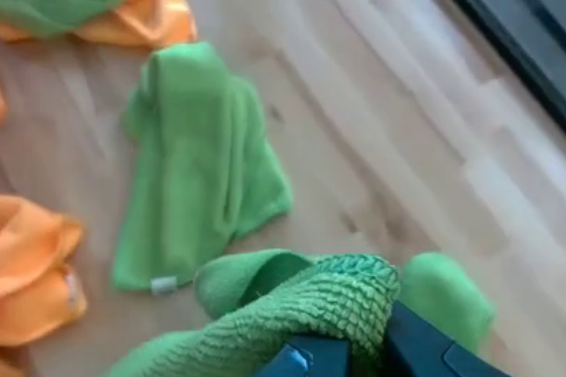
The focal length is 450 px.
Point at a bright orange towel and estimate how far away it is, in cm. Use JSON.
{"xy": [152, 23], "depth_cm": 47.5}
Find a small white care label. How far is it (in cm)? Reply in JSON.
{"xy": [164, 284], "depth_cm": 39.3}
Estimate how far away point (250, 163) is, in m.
0.438
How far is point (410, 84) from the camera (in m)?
0.509
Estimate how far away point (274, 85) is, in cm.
48.8
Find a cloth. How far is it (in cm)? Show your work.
Location: (209, 183)
Edge pixels: (136, 164), (284, 175)
Size in the image = √((284 − 136)² + (175 − 164)²) = 148 px
Real size ≈ 14.2 cm
Distance = focal length × real size / size in the image = 450 × 14.2 / 148 = 43.2 cm
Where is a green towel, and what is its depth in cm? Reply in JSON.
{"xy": [48, 12], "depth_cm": 43.5}
